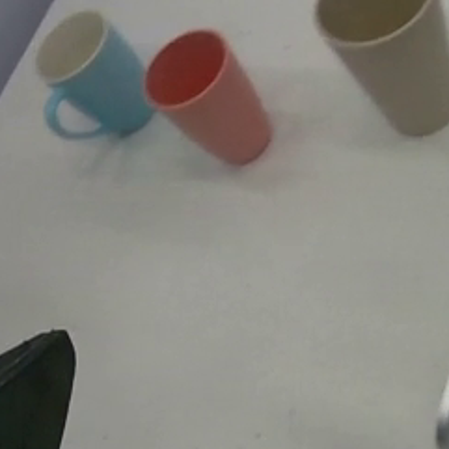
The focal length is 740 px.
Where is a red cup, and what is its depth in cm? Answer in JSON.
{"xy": [222, 120], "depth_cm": 58.3}
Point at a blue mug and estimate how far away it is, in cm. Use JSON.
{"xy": [84, 62], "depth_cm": 63.6}
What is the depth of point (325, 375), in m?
0.525
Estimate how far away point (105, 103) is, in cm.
67.7
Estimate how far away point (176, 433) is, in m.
0.555
